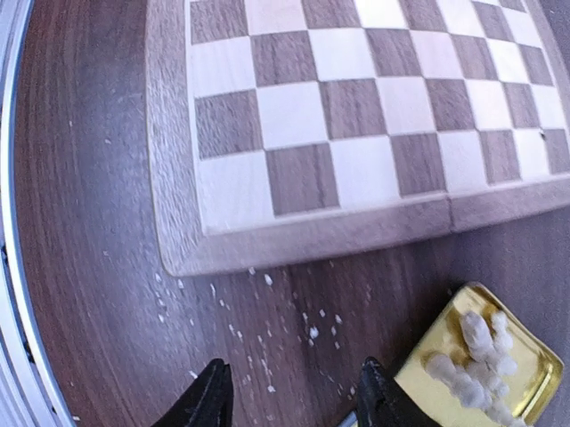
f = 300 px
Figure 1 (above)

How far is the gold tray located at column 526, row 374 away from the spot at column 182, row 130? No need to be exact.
0.30 meters.

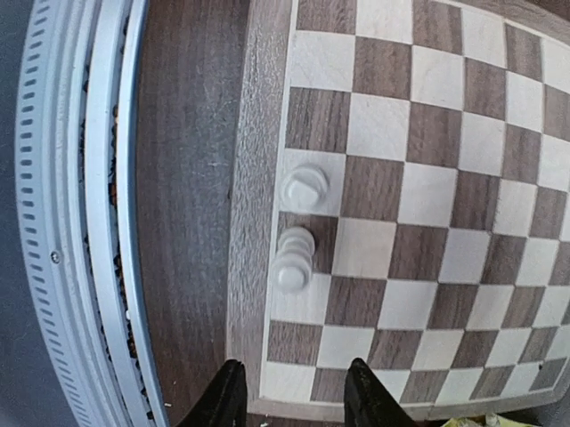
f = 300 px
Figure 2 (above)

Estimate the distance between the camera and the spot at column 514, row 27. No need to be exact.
0.12 meters.

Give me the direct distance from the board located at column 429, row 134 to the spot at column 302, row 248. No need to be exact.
0.08 meters.

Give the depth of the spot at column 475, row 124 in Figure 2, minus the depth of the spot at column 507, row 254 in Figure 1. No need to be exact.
-0.04 meters.

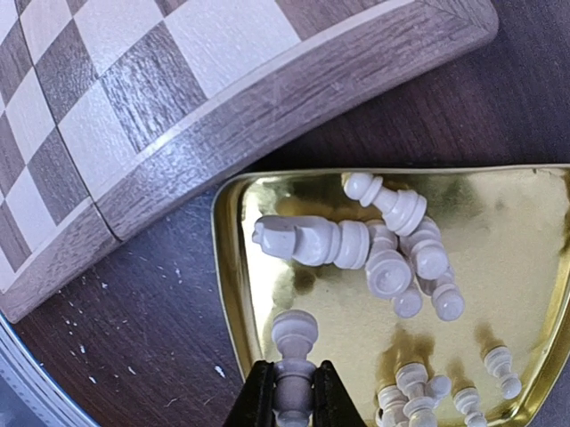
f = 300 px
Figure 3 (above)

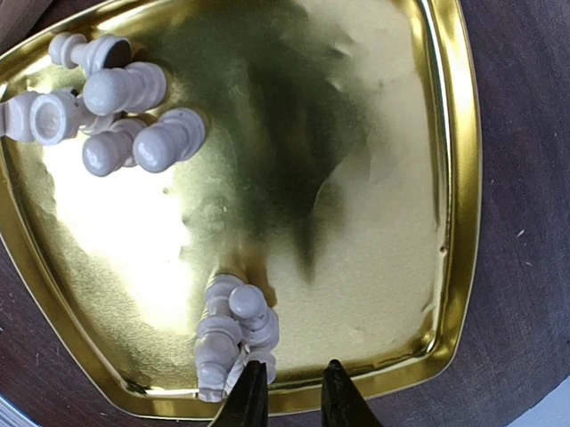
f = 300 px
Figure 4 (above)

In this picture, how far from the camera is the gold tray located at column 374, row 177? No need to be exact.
0.10 meters.

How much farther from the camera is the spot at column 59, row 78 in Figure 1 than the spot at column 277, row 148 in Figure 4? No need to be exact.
0.06 meters.

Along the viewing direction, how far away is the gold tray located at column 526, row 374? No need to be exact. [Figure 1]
0.17 meters.

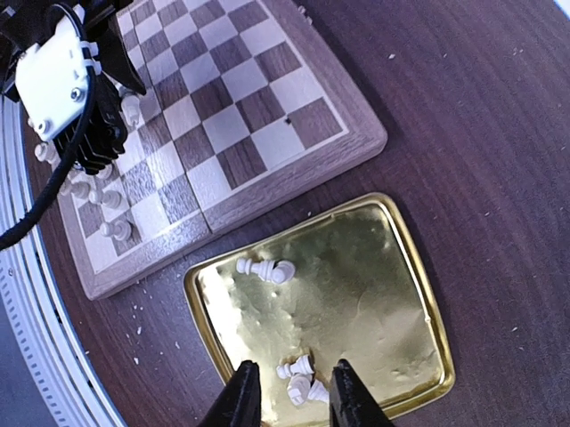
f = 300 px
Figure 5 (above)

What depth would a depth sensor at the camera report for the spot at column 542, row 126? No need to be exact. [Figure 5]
0.21 meters.

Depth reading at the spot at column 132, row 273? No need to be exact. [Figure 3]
0.13 meters.

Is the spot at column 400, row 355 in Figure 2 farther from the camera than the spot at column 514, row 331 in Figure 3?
Yep.

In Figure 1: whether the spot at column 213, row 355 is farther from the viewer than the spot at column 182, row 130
Yep.

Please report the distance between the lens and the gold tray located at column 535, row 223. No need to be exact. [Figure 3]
0.10 meters.

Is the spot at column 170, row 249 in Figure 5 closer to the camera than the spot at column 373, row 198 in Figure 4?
Nope.

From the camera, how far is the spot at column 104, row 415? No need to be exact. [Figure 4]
0.15 meters.

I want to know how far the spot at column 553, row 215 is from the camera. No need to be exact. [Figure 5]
0.20 meters.

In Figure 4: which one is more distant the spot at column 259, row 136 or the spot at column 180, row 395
The spot at column 180, row 395.

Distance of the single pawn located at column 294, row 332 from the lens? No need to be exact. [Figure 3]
0.10 meters.

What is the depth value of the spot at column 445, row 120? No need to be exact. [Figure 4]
0.09 meters.

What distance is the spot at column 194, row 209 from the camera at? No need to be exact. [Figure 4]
0.10 meters.

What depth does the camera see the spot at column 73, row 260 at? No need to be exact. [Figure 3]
0.10 meters.

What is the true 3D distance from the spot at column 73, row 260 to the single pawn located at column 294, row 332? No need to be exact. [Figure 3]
0.09 meters.

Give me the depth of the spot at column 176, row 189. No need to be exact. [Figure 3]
0.09 meters.

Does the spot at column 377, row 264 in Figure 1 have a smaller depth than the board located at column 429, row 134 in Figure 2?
Nope.

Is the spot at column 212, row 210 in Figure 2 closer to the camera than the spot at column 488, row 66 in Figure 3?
Nope.

